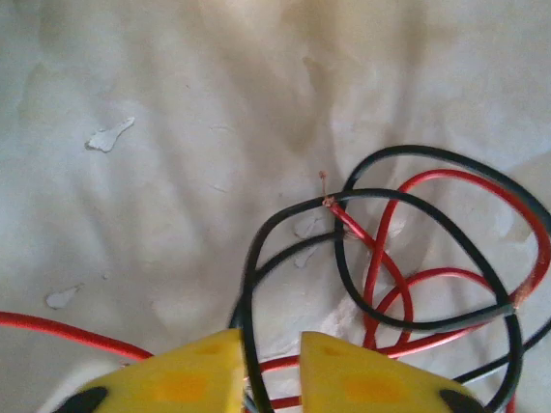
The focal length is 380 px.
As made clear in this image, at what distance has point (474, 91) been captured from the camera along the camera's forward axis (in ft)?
0.498

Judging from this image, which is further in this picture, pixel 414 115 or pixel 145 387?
pixel 414 115

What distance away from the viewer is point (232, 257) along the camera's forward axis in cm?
12.9

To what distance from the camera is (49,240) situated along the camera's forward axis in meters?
0.117

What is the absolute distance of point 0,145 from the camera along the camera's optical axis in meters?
0.115

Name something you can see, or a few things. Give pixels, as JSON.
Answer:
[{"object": "black cable", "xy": [248, 363]}, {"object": "red cable", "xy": [355, 227]}]

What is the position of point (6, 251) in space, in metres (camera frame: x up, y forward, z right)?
(-0.014, 0.114, -0.082)

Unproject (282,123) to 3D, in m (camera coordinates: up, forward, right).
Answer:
(0.029, 0.134, 0.003)

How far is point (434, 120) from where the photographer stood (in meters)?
0.147

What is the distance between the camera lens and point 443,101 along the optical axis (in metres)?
0.149

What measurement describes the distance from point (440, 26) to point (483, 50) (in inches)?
0.83

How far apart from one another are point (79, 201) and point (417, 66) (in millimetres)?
131

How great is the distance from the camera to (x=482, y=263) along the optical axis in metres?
0.146

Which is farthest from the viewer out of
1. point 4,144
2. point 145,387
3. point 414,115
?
point 414,115

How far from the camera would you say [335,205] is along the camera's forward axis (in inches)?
5.34

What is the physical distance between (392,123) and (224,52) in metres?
0.067

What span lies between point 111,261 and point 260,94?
2.96 inches

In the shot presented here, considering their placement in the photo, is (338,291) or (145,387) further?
(338,291)
